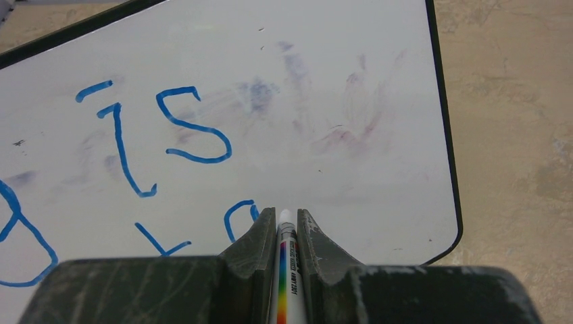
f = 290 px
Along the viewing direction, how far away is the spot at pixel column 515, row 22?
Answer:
Approximately 40.1 cm.
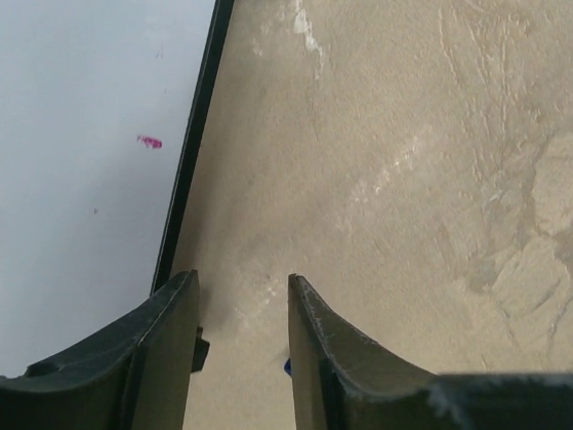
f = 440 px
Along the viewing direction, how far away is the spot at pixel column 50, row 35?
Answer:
Approximately 11.2 cm.
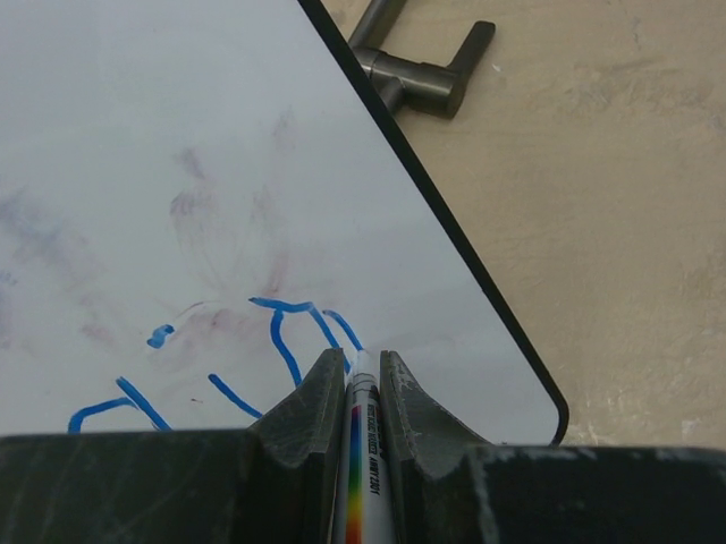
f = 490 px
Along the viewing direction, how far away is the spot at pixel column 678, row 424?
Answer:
Approximately 24.3 cm.
